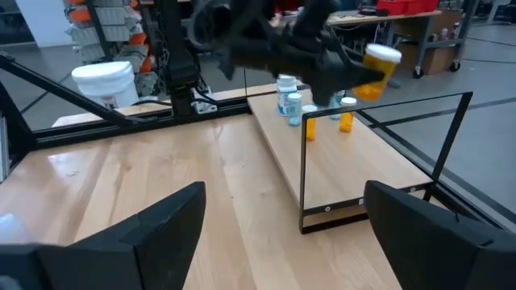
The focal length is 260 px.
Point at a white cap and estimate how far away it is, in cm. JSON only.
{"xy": [384, 52], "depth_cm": 33.7}
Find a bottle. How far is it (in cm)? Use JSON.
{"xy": [287, 84], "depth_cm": 53.0}
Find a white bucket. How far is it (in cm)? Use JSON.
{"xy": [105, 80], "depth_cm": 206.9}
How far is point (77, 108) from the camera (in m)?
2.872
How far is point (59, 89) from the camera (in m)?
0.546
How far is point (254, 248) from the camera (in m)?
0.345
